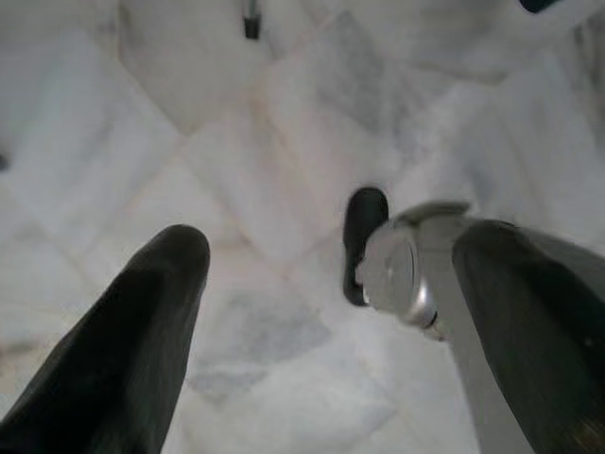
**What's the range from the camera to the point at (x=452, y=193) in centimeters? A rough figure will do.**
approximately 59 centimetres

**If I'm looking through this camera, how far away is the point at (x=586, y=107) in centimeters? A rough figure will do.**
approximately 57 centimetres

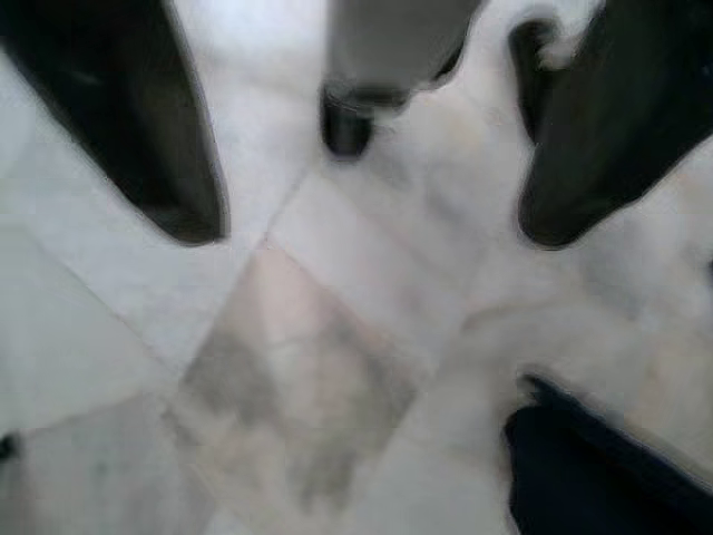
**What's the range from the camera to the point at (x=498, y=225) in centimeters? A rough figure will do.**
approximately 62 centimetres

**If I'm looking through this camera, how far away is the point at (x=490, y=300) in centimeters? A rough figure will do.**
approximately 63 centimetres

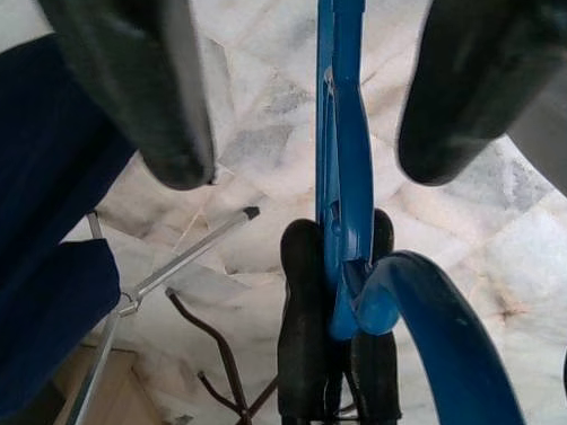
**What's the range from the camera to the point at (x=207, y=206) in centimeters? A rough figure will do.**
approximately 102 centimetres

**If I'm looking through this camera, how far away is the point at (x=168, y=167) in centimeters? A rough figure will do.**
approximately 8 centimetres

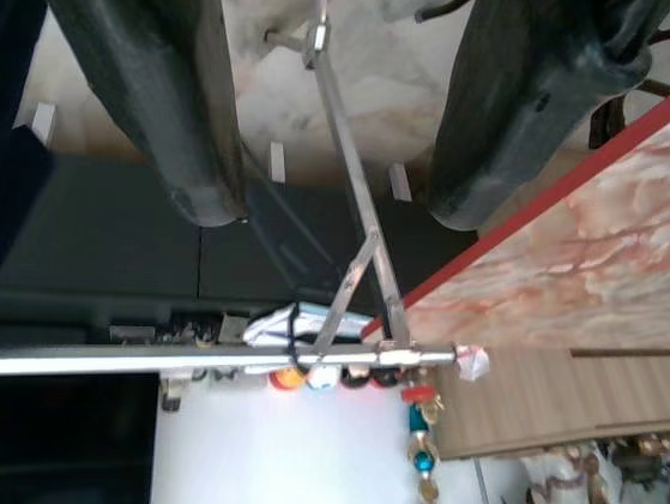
**What's the range from the camera to the point at (x=426, y=436) in centimeters? A rough figure will do.**
approximately 133 centimetres

**If I'm looking through this camera, how far away is the point at (x=357, y=222) in centimeters? A rough figure will do.**
approximately 62 centimetres

